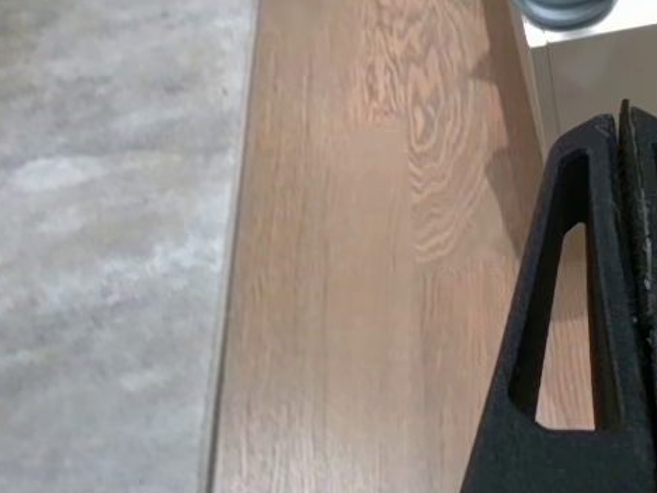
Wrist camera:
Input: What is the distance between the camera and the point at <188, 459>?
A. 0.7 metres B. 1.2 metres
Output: B
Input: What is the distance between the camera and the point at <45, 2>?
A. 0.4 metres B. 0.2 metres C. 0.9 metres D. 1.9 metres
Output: D
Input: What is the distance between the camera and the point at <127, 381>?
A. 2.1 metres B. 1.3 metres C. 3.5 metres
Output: B
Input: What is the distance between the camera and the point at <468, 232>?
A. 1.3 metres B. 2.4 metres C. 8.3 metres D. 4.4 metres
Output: A
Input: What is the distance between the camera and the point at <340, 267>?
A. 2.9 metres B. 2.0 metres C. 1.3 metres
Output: C
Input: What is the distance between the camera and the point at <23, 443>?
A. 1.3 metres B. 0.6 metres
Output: A
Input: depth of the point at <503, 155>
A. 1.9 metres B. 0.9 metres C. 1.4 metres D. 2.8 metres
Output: C
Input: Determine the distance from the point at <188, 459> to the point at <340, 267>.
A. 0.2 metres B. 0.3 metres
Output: B
